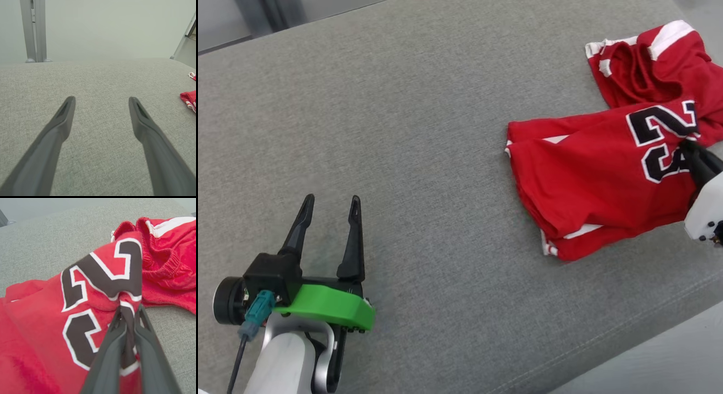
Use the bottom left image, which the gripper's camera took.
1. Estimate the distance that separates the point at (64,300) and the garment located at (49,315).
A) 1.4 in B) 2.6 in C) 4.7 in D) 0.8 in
D)
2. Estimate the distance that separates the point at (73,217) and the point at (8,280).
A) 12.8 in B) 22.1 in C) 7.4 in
C)
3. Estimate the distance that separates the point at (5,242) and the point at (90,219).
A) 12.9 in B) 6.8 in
B)
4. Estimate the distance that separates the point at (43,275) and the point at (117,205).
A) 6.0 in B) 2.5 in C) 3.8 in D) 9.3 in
D)
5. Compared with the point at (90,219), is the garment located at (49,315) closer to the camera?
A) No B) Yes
B)
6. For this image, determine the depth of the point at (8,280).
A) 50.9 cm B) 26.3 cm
B)
